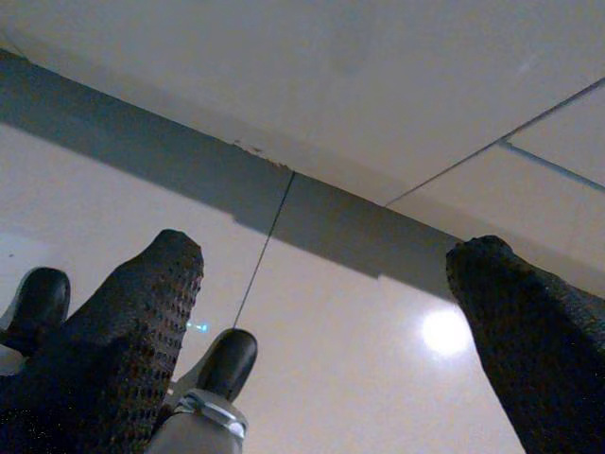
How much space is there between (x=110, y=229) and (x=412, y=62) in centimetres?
52.5

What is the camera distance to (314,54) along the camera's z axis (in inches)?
13.10

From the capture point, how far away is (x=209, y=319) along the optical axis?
24.23 inches

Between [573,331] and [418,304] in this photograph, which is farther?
[418,304]

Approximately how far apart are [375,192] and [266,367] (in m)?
0.337

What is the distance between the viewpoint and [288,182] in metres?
0.674

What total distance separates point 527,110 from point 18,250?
0.697 meters

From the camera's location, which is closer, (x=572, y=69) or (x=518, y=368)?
(x=518, y=368)

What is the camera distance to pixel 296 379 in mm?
620

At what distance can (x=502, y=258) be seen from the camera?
82mm

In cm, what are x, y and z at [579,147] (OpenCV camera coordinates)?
(24.2, -6.4, 32.6)

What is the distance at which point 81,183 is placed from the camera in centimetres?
61.8

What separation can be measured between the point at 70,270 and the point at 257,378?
343mm

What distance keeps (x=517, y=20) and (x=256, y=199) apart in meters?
0.485

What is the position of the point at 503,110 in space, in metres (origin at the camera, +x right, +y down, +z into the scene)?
(0.170, -0.093, 0.315)

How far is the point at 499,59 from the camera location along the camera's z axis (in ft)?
0.877

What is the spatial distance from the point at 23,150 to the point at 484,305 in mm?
735

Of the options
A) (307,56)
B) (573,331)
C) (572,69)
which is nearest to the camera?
(573,331)

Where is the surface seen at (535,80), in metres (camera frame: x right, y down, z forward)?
(0.171, -0.102, 0.274)

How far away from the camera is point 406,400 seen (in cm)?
64.3

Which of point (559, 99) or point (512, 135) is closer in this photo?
point (559, 99)

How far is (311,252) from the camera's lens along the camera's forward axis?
662 mm

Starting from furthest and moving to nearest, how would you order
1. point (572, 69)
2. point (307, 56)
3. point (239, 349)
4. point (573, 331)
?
1. point (239, 349)
2. point (307, 56)
3. point (572, 69)
4. point (573, 331)
